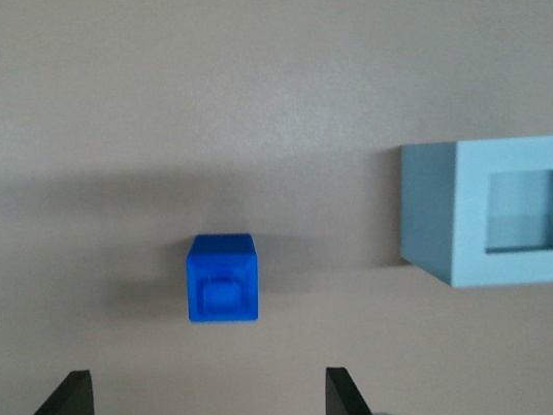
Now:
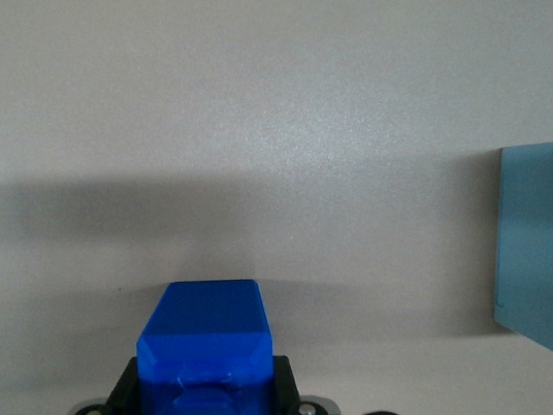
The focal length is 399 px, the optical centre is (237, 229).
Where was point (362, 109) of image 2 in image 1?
[311, 123]
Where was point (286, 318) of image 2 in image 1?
[266, 256]
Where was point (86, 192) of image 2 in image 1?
[139, 179]
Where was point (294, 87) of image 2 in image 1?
[268, 110]
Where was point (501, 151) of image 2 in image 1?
[401, 147]
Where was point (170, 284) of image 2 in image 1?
[196, 236]
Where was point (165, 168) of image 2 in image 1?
[188, 163]
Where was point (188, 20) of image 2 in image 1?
[200, 70]
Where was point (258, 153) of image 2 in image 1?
[246, 152]
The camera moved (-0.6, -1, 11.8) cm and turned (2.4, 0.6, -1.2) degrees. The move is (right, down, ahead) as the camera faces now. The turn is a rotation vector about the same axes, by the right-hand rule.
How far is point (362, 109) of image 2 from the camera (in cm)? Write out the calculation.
Match in image 1: (311, 123)
Lens distortion: small
Corrected for the turn = (311, 123) rotated by (-2.4, -0.6, 1.2) degrees = (308, 142)
Disparity in x = 308 - 362 = -54 px
Pixels from centre = 308 - 237 = 71 px
Depth = (focal length * move right - pixels from centre * move ahead) / disparity = (399 * (-0.6) - 71 * 11.8) / (-54) = (-239.4 - 837.8) / (-54) = -1077.2 / (-54) = 19.9 cm
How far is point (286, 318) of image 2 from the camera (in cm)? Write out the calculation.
Match in image 1: (266, 256)
Lens distortion: small
Corrected for the turn = (266, 256) rotated by (-2.4, -0.6, 1.2) degrees = (261, 273)
Disparity in y = 273 - 318 = -45 px
Pixels from centre = 273 - 229 = 44 px
Depth = (focal length * move down - pixels from centre * move ahead) / disparity = (399 * (-1) - 44 * 11.8) / (-45) = (-399 - 519.2) / (-45) = -918.2 / (-45) = 20.4 cm
